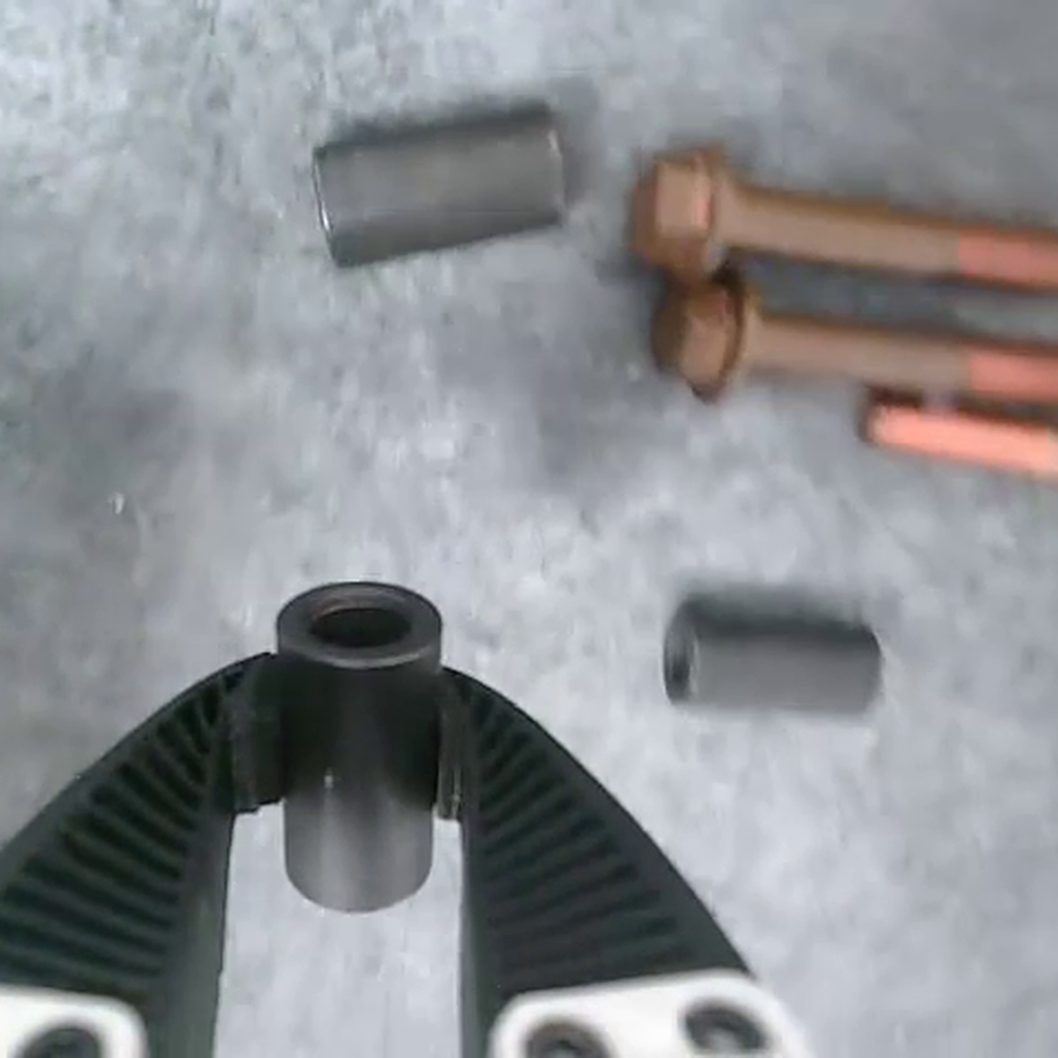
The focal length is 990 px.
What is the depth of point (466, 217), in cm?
14.0
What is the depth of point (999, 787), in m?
0.202
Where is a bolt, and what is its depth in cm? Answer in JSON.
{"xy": [695, 214], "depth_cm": 13.9}
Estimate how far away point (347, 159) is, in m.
0.138
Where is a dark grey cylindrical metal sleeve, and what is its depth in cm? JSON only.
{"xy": [461, 181], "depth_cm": 13.8}
